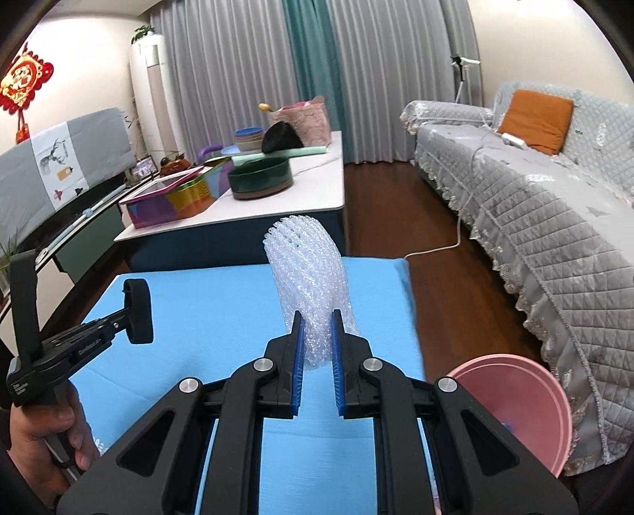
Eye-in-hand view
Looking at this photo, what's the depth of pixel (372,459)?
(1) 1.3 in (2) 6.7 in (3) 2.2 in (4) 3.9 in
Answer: (2)
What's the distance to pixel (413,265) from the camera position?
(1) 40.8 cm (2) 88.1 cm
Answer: (2)
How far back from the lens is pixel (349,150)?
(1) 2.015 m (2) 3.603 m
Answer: (1)
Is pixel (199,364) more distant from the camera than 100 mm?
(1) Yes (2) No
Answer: (1)
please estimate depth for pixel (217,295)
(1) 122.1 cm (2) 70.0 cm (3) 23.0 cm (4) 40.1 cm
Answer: (4)
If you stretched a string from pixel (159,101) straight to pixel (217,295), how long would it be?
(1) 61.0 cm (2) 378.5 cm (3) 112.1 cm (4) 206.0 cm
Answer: (4)
